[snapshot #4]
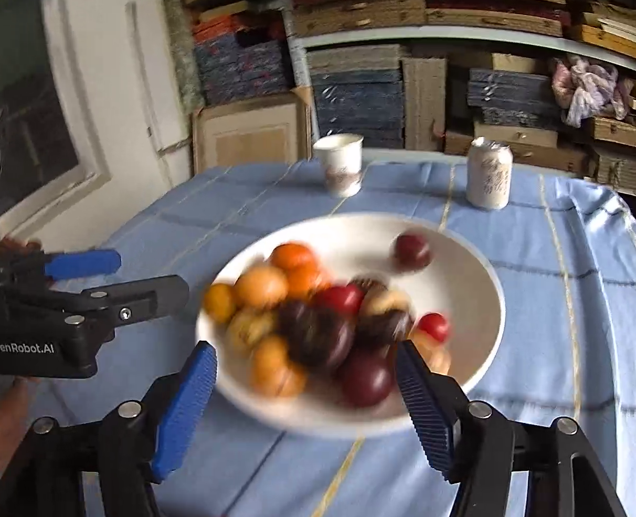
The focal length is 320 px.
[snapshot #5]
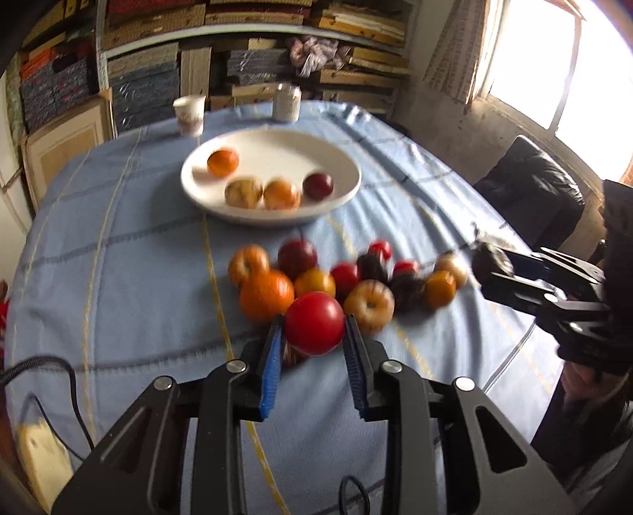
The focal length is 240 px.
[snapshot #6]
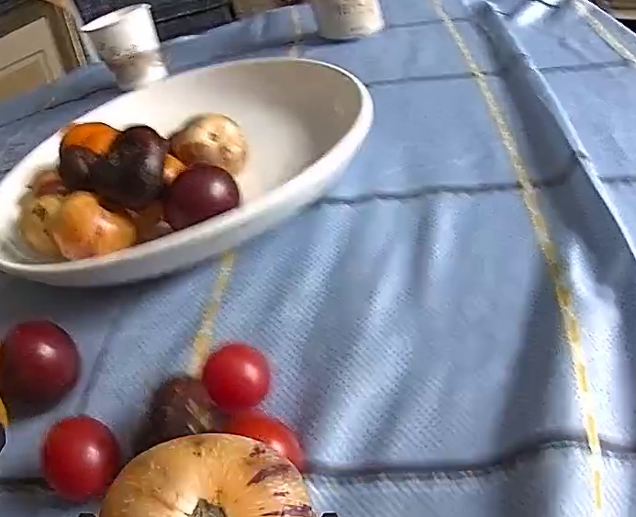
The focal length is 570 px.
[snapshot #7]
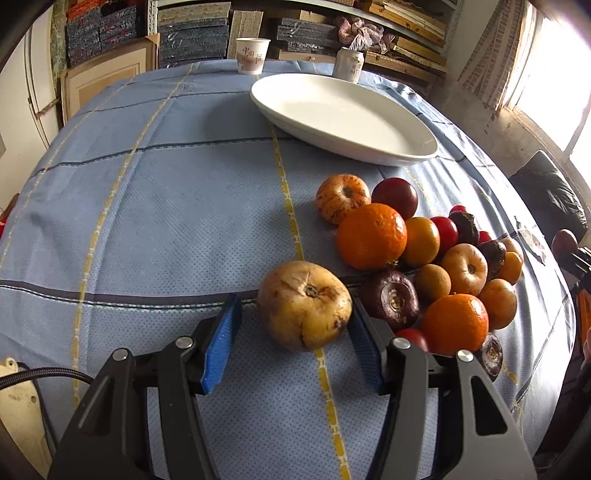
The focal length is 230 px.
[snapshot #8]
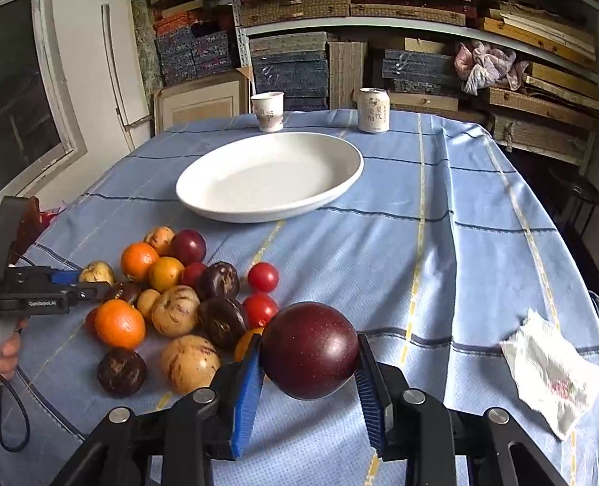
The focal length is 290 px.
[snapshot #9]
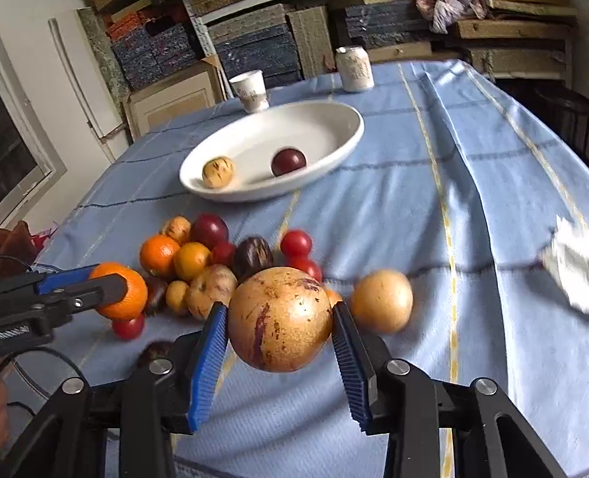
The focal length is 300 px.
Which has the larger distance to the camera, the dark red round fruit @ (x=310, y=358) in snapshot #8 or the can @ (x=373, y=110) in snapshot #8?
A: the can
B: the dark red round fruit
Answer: A
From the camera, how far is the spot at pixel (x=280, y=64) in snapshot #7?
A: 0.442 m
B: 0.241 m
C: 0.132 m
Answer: A
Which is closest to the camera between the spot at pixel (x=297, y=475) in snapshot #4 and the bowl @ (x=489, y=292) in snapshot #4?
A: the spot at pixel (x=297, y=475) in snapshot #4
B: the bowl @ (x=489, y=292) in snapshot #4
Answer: A
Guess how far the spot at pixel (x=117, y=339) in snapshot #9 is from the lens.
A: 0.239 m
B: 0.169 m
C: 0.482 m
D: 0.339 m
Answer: A
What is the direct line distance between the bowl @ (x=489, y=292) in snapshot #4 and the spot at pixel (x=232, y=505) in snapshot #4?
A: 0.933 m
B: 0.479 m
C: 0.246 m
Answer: C
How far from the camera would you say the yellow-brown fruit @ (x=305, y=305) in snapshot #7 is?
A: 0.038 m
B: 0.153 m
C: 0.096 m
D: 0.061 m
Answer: C
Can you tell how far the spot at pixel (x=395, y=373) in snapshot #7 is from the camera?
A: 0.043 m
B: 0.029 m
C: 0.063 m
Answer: C
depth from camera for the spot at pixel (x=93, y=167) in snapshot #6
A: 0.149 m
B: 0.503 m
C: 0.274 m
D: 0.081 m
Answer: C
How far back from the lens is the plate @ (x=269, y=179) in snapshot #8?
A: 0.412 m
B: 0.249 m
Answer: A
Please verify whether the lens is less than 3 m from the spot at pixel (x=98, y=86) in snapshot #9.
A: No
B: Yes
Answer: B
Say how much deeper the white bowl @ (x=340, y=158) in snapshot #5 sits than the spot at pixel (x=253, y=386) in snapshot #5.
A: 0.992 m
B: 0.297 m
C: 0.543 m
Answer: B
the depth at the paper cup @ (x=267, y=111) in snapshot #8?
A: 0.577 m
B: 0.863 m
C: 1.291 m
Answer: A
